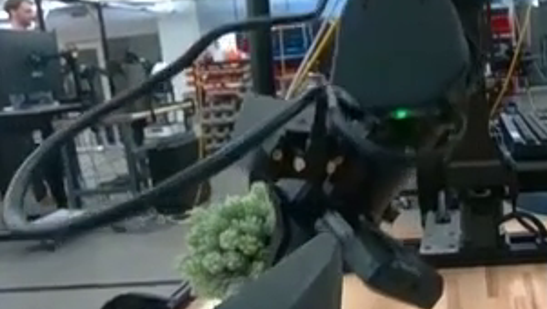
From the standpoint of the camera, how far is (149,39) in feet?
17.55

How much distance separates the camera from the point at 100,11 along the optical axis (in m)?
5.32

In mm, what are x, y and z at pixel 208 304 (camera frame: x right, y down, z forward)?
(-74, 180, 735)

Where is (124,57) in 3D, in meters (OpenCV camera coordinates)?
(-1.220, -0.823, 5.337)

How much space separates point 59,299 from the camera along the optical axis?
3.17 metres

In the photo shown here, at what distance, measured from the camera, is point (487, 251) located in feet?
2.40

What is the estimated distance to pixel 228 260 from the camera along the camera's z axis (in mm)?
628

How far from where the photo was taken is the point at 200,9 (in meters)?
5.29

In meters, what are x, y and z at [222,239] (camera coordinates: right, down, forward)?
(-0.050, 0.088, 0.638)

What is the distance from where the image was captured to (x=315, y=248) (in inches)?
3.82

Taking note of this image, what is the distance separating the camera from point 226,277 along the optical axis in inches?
24.84

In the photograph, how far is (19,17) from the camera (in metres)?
5.36
